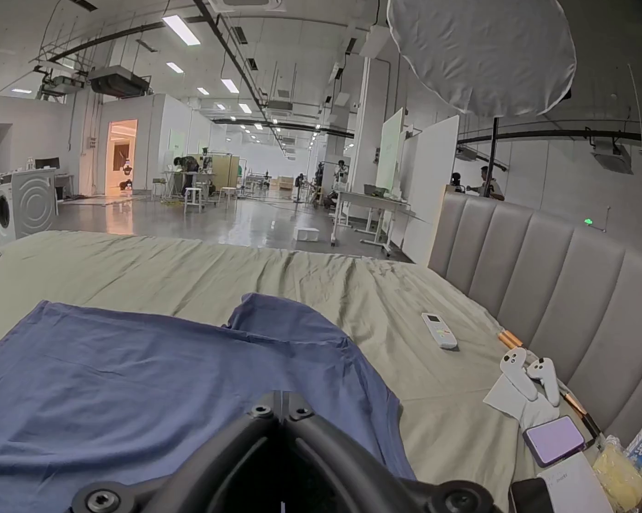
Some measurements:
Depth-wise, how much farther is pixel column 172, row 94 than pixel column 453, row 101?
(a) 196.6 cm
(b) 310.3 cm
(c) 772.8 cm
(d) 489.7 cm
(d) 489.7 cm
